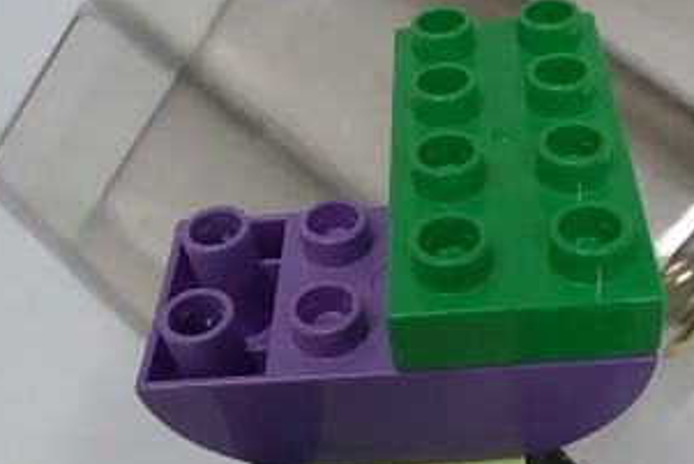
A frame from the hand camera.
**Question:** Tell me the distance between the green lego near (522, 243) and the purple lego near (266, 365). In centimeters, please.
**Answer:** About 3.4 cm

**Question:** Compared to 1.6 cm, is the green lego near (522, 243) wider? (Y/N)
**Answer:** Y

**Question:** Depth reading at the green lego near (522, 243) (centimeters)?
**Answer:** About 10.6 cm

